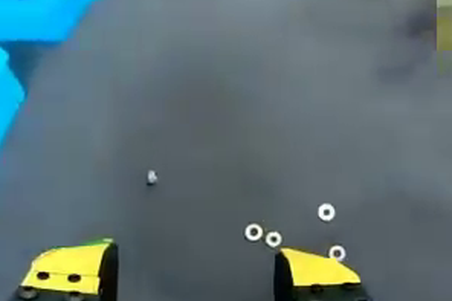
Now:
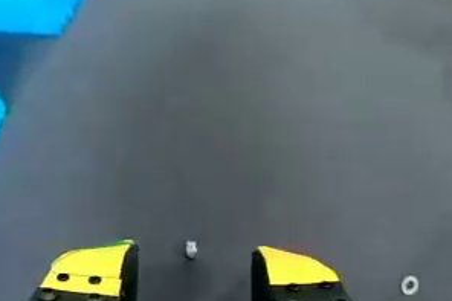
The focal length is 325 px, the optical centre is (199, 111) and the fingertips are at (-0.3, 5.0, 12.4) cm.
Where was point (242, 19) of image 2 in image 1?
[221, 32]
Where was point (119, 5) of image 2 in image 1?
[112, 18]
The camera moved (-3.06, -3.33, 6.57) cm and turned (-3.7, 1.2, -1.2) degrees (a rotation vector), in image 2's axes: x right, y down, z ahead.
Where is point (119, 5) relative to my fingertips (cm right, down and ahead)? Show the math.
Match in image 1: (112, 18)
Lens distortion: too large to triangulate
Depth by eye: about 23.7 cm
Right of the camera: about -6.2 cm
Down from the camera: about -8.2 cm
From the fingertips = (right, down, depth) - fingertips = (-6.2, -8.2, 23.7) - (-0.3, 5.0, 12.4) = (-5.9, -13.2, 11.3) cm
Would the fingertips close on that exact spot? no
